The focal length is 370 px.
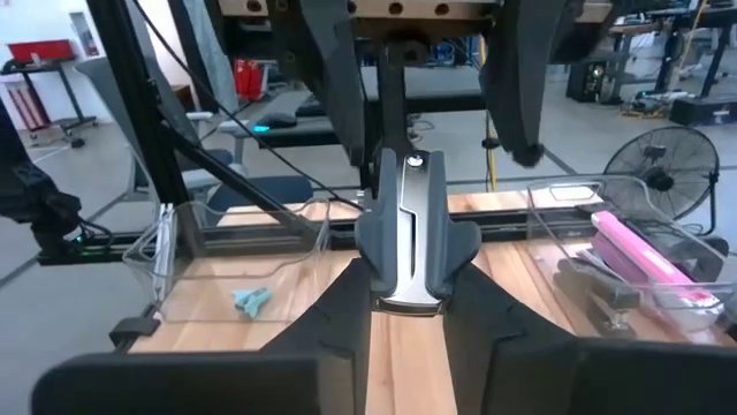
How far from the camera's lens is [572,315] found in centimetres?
46.7

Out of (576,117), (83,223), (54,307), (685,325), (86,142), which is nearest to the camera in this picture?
(685,325)

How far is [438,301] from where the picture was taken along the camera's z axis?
0.305 feet

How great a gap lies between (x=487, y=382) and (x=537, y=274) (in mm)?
539

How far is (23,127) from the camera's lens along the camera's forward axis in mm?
4897

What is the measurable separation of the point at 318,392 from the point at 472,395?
46mm

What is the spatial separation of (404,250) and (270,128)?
1.10 m

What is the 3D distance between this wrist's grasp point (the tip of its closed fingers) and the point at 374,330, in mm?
392

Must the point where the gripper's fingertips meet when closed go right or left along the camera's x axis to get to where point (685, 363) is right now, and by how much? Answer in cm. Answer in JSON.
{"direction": "right", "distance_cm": 2.0}

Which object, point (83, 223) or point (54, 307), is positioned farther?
point (54, 307)

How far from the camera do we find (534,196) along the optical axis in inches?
28.28

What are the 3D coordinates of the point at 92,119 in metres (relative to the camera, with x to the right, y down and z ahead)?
(-3.756, -1.242, 5.093)

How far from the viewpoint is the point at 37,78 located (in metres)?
4.82

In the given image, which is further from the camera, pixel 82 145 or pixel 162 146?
pixel 82 145

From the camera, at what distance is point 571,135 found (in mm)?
3701

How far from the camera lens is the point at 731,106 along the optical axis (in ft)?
11.55

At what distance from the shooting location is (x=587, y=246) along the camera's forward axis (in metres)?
0.59

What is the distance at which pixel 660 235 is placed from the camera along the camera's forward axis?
0.53m

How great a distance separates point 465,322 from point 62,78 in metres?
6.38

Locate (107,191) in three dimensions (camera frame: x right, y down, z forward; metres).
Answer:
(-2.199, -0.151, 3.159)

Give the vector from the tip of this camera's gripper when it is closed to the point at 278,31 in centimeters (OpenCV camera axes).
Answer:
(-4.6, -9.1, 4.3)

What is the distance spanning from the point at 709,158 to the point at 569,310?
211.6cm

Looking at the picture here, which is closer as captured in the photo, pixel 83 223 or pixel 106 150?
pixel 83 223

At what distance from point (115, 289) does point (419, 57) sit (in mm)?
2379

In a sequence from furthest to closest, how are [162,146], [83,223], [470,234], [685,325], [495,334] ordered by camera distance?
[83,223] → [162,146] → [685,325] → [470,234] → [495,334]

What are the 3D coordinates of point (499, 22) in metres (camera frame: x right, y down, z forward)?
(0.057, -0.079, 0.157)

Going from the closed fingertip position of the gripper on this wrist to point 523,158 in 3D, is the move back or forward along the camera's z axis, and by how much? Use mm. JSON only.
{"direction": "forward", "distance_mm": 20}
